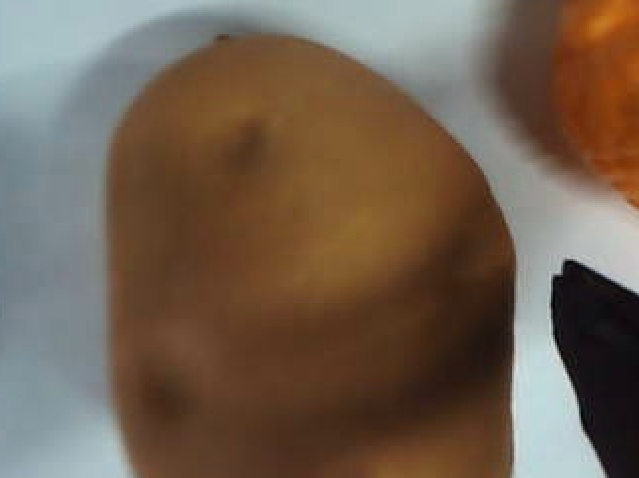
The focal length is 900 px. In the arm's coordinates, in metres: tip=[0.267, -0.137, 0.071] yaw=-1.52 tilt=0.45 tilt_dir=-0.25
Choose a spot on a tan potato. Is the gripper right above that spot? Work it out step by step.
Tan potato: at (311, 249)
Spot straight below the gripper: (275, 295)
Gap right in the image ≈ 0.003 m
Gap up in the image ≈ 0.008 m
Image right, in the arm's axes = (cos(yaw), sin(yaw)) = (cos(-1.52), sin(-1.52)) = (0.051, -0.999)
Image up, in the arm's axes = (-sin(yaw), cos(yaw)) = (0.999, 0.051)
Move = gap right * image right + gap up * image up = 0.003 * (0.051, -0.999) + 0.008 * (0.999, 0.051) = (0.008, -0.003) m
Target = tip + move = (0.267, -0.137) + (0.008, -0.003) = (0.275, -0.140) m
Distance to move = sqrt(0.008^2 + (-0.003)^2) = 0.009 m
Lined up (within 0.02 m)? 0.009 < 0.02, so yes
